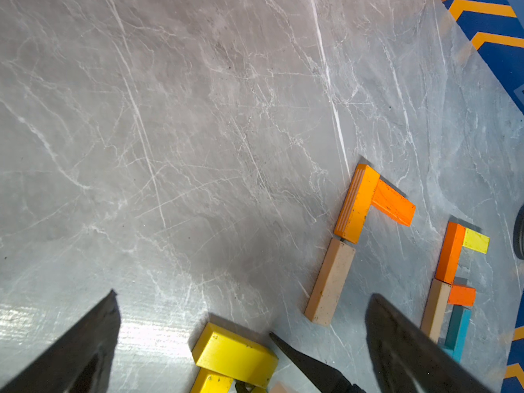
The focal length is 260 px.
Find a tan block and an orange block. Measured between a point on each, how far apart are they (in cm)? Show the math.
Tan block: pixel (340, 253), depth ≈ 30.1 cm
Orange block: pixel (454, 230), depth ≈ 42.1 cm
Offset in the image plane ≈ 22.8 cm
Depth offset = 42.1 − 30.1 = 12.0 cm
Distance = √(offset in the image plane² + depth offset²) = √(22.8² + 12.0²) = 25.8 cm
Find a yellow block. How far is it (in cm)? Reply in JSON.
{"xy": [223, 352], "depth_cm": 23.9}
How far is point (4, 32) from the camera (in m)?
0.169
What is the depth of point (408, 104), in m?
0.367
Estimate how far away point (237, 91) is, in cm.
24.7
